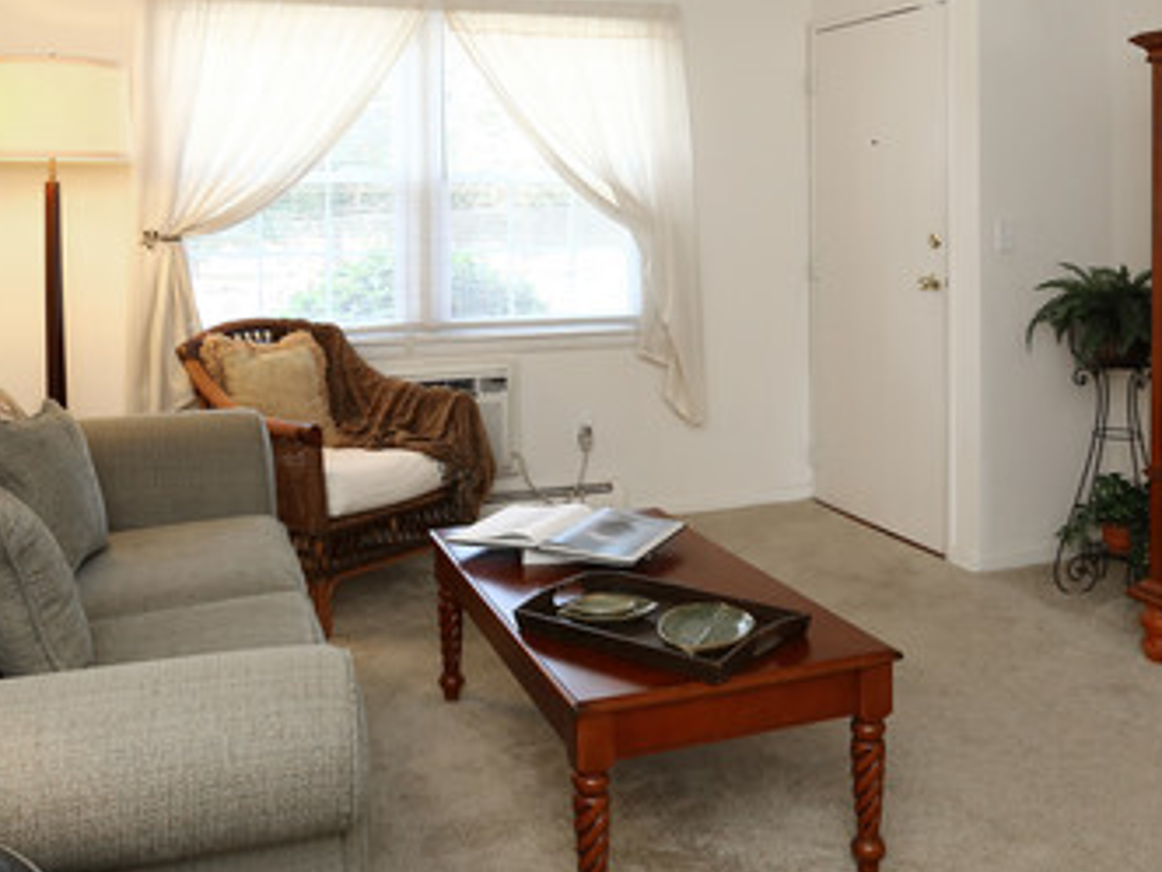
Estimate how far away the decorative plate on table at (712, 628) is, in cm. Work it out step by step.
Edges: (656, 633), (756, 619)
Physical span ≈ 18.9 cm
Apparent span = √((756 - 656)² + (633 - 619)²) = 101 px
Focal length ≈ 1270 px
Distance from the camera = focal length · physical span / apparent span = 1270 · 18.9 / 101 = 237.7 cm
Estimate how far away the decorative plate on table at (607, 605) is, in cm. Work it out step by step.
Edges: (556, 607), (657, 607)
Physical span ≈ 20.0 cm
Apparent span = 657 - 556 = 101 px
Distance from the camera = focal length · physical span / apparent span = 1270 · 20.0 / 101 = 251.5 cm
